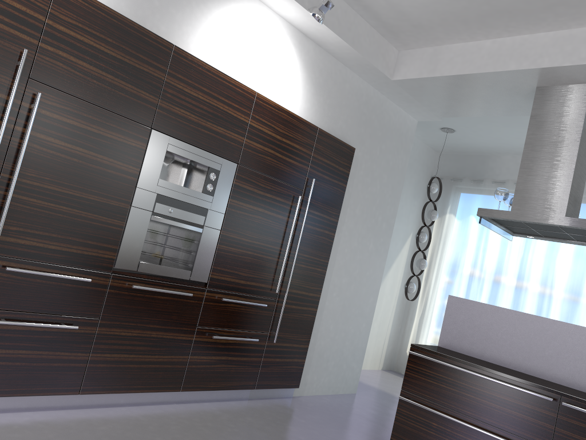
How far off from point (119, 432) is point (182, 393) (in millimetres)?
865

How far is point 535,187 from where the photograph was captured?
164 inches

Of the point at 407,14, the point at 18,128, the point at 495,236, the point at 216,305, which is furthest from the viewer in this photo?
the point at 495,236

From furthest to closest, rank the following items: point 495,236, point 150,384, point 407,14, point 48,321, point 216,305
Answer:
point 495,236 → point 407,14 → point 216,305 → point 150,384 → point 48,321

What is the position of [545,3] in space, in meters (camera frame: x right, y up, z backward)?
(1.83, 1.57, -3.68)

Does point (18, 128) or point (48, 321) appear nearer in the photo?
point (18, 128)

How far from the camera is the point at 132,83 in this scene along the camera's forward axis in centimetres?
328

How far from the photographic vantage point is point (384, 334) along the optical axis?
760 cm

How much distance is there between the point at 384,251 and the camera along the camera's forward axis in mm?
5763

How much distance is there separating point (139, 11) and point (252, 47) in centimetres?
99

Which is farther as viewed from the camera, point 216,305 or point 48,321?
point 216,305

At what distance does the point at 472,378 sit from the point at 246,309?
183cm

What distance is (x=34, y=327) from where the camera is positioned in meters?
3.01

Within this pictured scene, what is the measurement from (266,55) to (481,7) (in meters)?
1.71

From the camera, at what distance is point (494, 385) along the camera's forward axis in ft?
11.6

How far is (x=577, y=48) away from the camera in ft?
12.6

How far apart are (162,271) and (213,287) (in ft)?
1.63

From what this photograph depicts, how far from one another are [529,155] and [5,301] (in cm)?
399

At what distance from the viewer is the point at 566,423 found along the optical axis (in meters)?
3.19

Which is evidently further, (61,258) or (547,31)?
(547,31)

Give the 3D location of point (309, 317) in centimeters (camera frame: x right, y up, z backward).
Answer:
(16, -93, -485)

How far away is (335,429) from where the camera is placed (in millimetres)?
4182

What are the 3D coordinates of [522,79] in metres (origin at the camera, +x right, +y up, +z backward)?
(1.93, 1.18, -4.27)
